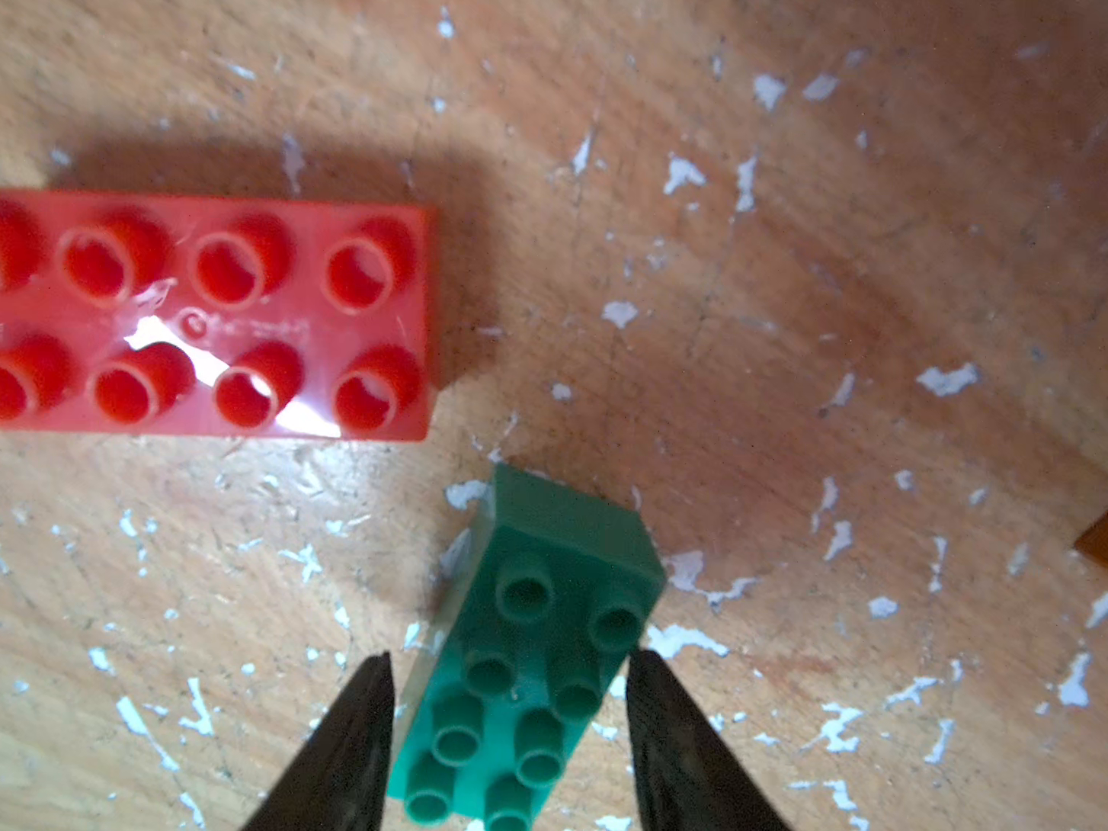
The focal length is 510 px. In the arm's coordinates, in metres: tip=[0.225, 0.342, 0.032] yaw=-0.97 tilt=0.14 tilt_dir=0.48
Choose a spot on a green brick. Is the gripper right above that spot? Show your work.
Green brick: at (558, 580)
Spot straight below the gripper: (514, 681)
Offset right in the image: about 0.006 m
Offset up in the image: about 0.023 m
Image right, in the arm's axes = (cos(yaw), sin(yaw)) = (cos(-0.97), sin(-0.97)) = (0.565, -0.825)
Image up, in the arm's axes = (-sin(yaw), cos(yaw)) = (0.825, 0.565)
Move = offset right * image right + offset up * image up = 0.006 * (0.565, -0.825) + 0.023 * (0.825, 0.565) = (0.022, 0.008) m
Target = tip + move = (0.225, 0.342) + (0.022, 0.008) = (0.247, 0.350) m
Distance to move = sqrt(0.022^2 + 0.008^2) = 0.023 m
Lined up (within 0.02 m)? 0.023 >= 0.02, so no
